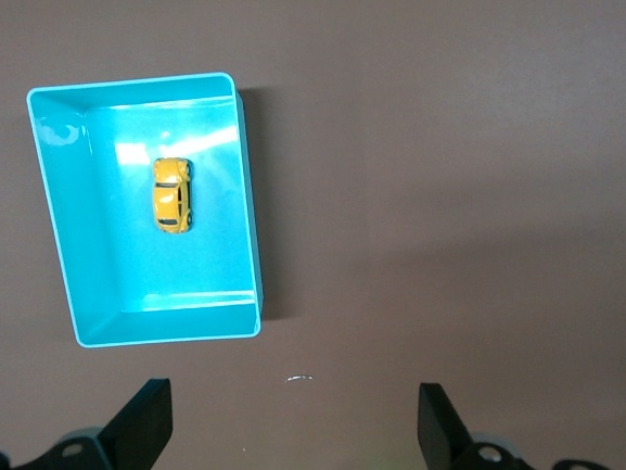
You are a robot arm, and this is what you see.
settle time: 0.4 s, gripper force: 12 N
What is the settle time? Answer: 0.4 s
What is the distance between the camera and pixel <543, 452>? Reply in plain English. Answer: Roughly 67.5 centimeters from the viewpoint.
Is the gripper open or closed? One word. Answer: Open
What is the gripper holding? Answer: Nothing
Tell me how far into the scene the yellow beetle car at <169, 194> sits, measured from the camera. Reply in plain English. Answer: Approximately 57.4 centimeters.
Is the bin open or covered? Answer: The bin is open at the top.
